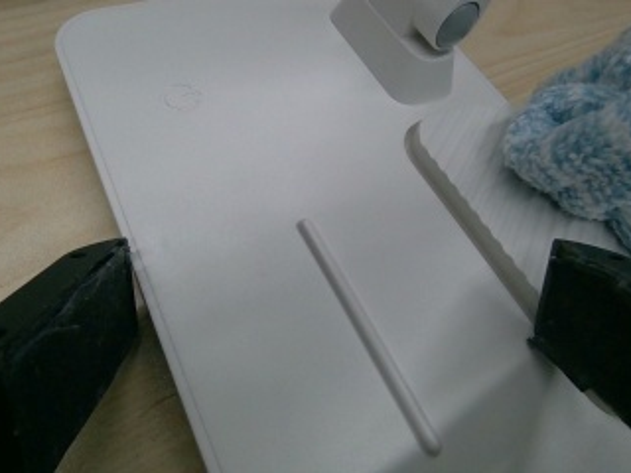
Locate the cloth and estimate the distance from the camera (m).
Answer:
[630, 148], 0.104 m

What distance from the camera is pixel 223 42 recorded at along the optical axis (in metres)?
0.123

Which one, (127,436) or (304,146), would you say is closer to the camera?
(127,436)

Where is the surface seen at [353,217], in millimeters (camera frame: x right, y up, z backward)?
(9, 5, -105)

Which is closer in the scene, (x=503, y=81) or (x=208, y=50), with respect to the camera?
(x=208, y=50)

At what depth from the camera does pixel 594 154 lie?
10.9 centimetres

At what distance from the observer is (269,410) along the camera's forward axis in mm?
79

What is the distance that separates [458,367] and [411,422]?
0.016 m

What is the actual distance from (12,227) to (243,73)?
71mm

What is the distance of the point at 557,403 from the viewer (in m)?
0.092

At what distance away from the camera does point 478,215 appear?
0.111 metres

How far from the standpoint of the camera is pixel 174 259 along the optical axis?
90 mm

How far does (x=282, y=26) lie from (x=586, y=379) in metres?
0.124

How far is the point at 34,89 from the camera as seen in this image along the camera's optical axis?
0.122 metres

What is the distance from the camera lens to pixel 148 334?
85 millimetres

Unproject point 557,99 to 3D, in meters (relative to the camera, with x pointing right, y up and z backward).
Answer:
(0.071, 0.040, -0.127)
